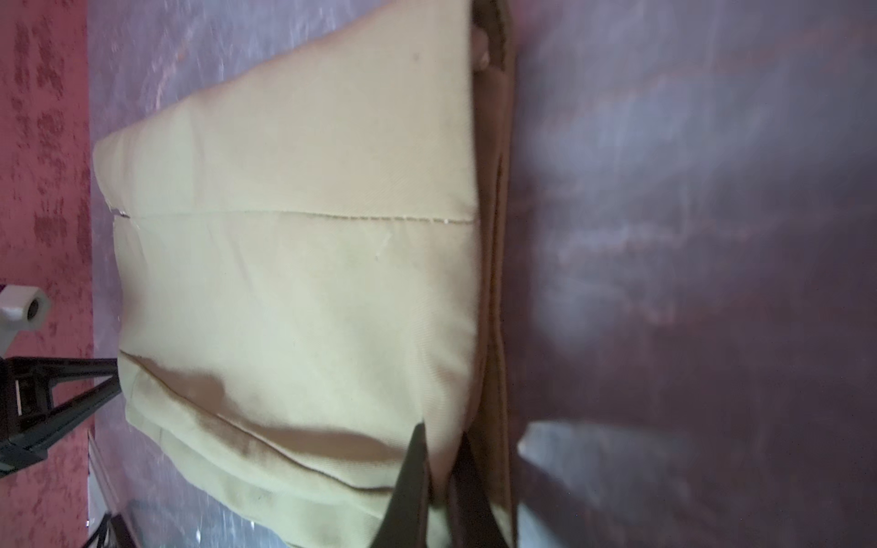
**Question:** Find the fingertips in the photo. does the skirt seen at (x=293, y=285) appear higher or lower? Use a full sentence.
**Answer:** In the photo, the skirt seen at (x=293, y=285) appears higher than the fingertips.

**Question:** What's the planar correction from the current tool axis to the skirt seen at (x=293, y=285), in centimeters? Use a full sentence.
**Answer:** To center the skirt seen at (x=293, y=285) on the tool axis, the gripper moves 5 centimeters left and 3 centimeters up.

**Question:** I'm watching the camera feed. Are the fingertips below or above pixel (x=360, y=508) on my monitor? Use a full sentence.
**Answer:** In the image, the fingertips are above pixel (x=360, y=508).

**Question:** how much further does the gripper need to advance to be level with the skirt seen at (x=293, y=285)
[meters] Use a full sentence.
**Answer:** The forward distance from the fingertips along the gripper's axis to the skirt seen at (x=293, y=285) is 0.03 meters.

